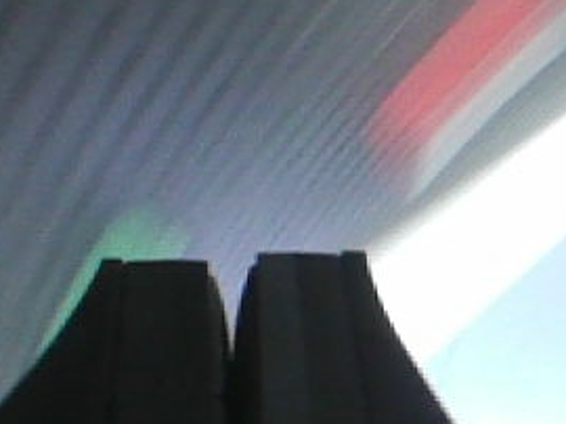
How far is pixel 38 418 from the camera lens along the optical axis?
0.082 m

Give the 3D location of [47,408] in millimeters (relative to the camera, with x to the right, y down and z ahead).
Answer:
(-18, 15, 83)

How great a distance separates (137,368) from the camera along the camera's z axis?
0.301ft

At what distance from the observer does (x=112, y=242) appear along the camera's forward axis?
0.908 feet

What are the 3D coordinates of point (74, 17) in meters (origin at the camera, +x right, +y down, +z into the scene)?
(-0.040, -0.037, 0.194)

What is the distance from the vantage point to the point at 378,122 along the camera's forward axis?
34.0cm

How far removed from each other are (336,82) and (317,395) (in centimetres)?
21.7

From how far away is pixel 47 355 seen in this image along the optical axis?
0.091m

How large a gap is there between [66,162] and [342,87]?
99 millimetres

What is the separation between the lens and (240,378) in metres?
0.093

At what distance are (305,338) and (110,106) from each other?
0.145 metres

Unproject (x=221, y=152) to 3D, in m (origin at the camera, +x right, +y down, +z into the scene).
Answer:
(-0.017, -0.016, 0.282)

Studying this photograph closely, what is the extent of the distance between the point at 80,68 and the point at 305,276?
0.120 m

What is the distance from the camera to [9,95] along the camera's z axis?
20.0 centimetres

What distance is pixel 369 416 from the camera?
0.086m

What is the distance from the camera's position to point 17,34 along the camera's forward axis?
0.186 m
